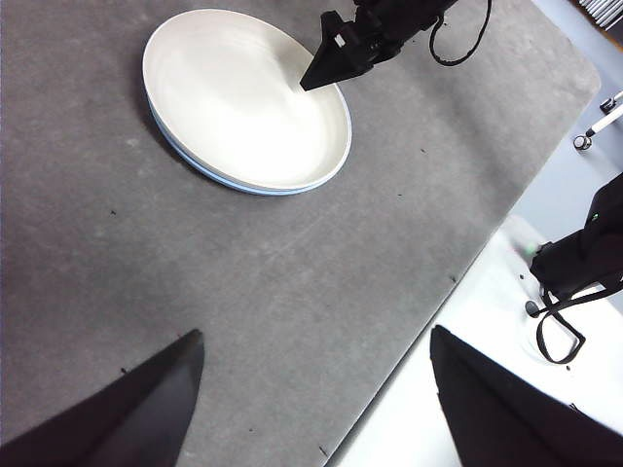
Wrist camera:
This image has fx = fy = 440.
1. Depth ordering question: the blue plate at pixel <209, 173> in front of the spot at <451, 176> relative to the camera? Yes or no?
yes
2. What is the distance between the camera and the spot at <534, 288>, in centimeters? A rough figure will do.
50
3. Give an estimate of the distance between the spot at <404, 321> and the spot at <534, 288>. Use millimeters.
187
